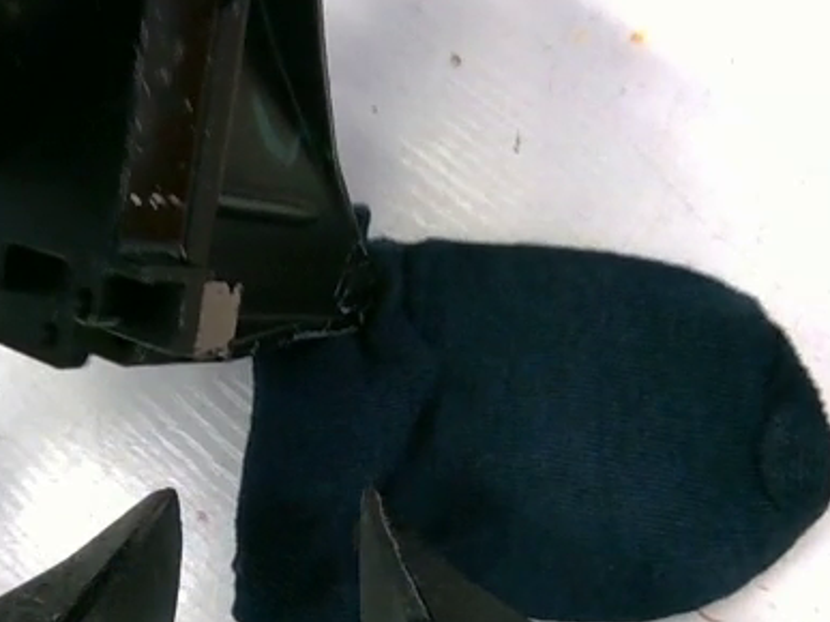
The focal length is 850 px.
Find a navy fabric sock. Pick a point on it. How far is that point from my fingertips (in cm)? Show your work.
Where the fingertips would meet: pixel (266, 516), depth: about 14.9 cm
Navy fabric sock: pixel (595, 425), depth: about 18.5 cm
Ahead = object depth - fingertip depth = 18.5 - 14.9 = 3.6 cm
Right of the fingertips: about 7.1 cm
Down from the fingertips: about -1.5 cm
Distance = sqrt(ahead^2 + right^2 + down^2) = sqrt(3.6^2 + 7.1^2 + (-1.5)^2) = 8.1 cm
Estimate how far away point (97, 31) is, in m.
0.091
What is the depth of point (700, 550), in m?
0.178
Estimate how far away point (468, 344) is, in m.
0.191
